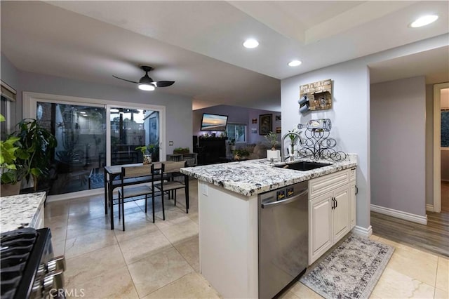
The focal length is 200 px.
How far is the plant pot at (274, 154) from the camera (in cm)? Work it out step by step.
Edge pixels: (266, 154), (280, 154)
Actual size: about 17.2 cm
Size in pixels = 280 - 266 = 14 px
Depth = focal length * actual size / size in pixels = 200 * 17.2 / 14 = 245.7 cm
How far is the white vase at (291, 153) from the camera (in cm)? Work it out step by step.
Edge pixels: (290, 144), (291, 161)
Actual size: about 21.6 cm
Size in pixels = sqrt((291 - 290)^2 + (161 - 144)^2) = 17 px
Depth = focal length * actual size / size in pixels = 200 * 21.6 / 17 = 254.1 cm
